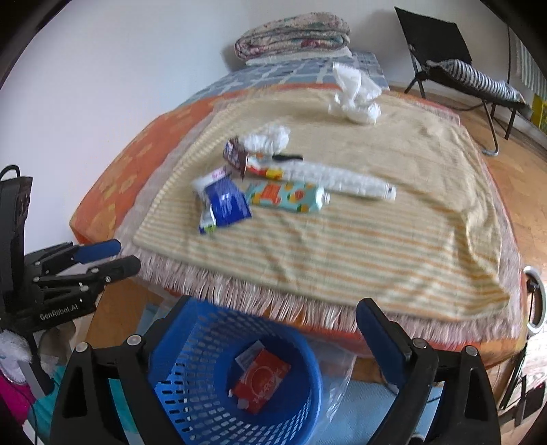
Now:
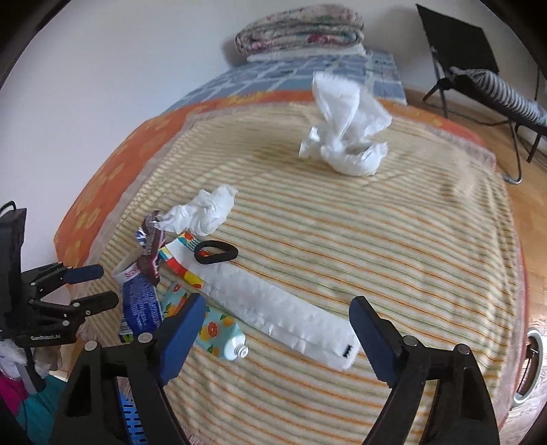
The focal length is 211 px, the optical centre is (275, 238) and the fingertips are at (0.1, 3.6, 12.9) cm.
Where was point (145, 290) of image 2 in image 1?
[230, 186]
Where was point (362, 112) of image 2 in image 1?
[363, 87]
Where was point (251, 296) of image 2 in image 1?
[322, 172]
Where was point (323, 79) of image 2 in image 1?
[339, 67]
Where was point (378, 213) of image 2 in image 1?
[383, 139]
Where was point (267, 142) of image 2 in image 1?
[297, 109]
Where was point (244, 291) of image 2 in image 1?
[317, 170]
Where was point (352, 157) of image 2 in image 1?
[362, 109]
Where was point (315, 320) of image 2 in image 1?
[366, 179]
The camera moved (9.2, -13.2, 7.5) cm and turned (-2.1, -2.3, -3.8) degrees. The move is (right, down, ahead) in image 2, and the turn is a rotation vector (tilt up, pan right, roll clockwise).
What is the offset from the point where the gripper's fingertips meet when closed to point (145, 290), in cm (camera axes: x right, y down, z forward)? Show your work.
Match in image 1: (230, 186)
Lens distortion: too large to triangulate
Depth ≈ 18.1 cm
Right of the camera ≈ -13.3 cm
Down from the camera ≈ 5.3 cm
From the fingertips = (right, down, depth) − fingertips = (-13.3, 5.3, 18.1) − (0.1, 3.6, 12.9) = (-13.4, 1.7, 5.2) cm
Between the fingers? no
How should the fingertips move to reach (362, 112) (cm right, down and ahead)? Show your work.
Match in image 1: (363, 87)
Lens distortion: too large to triangulate
Depth ≈ 18.6 cm
Right of the camera ≈ 9.5 cm
Down from the camera ≈ -13.7 cm
From the fingertips = (right, down, depth) − fingertips = (9.5, -13.7, 18.6) − (0.1, 3.6, 12.9) = (9.4, -17.3, 5.7) cm
Between the fingers? no
